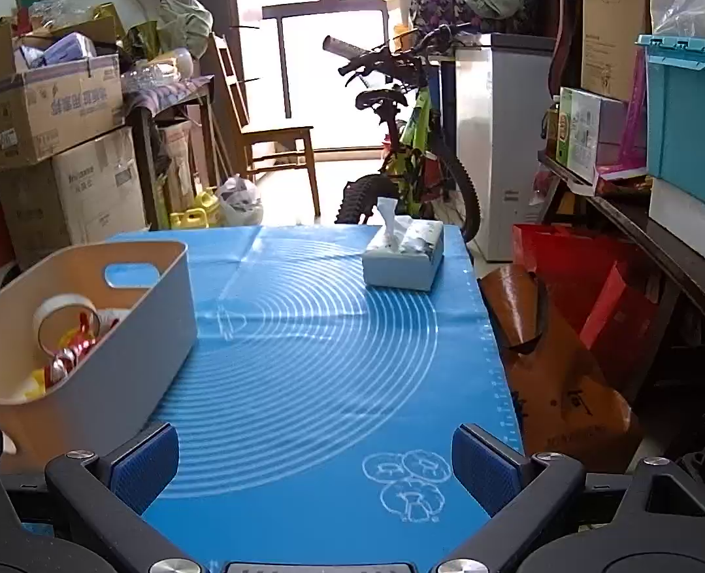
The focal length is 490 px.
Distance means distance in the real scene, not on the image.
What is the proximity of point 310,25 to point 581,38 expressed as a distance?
233.0 centimetres

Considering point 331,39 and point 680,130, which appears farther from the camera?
point 331,39

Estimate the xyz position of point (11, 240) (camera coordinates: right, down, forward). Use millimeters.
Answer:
(-993, -153, 1180)

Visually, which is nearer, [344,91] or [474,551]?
[474,551]

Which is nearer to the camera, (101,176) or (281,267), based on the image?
(281,267)

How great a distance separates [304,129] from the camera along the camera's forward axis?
2136mm

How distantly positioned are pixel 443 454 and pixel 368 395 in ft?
0.33

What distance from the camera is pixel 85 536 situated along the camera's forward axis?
64mm

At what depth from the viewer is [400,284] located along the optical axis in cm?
63.8

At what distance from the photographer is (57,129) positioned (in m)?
1.02

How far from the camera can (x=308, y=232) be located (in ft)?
2.77

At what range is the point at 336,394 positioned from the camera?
45.7cm

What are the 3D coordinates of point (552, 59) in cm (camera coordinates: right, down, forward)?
(60.7, -68.9, 127.8)

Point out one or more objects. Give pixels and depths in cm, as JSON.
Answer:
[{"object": "bin", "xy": [116, 369], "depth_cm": 35.7}, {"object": "tape", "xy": [61, 320], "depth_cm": 49.7}]

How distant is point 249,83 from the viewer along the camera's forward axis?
2.64m

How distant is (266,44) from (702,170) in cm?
300.8

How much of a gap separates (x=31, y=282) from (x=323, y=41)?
4.413 ft

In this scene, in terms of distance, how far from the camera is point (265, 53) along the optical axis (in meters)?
3.04
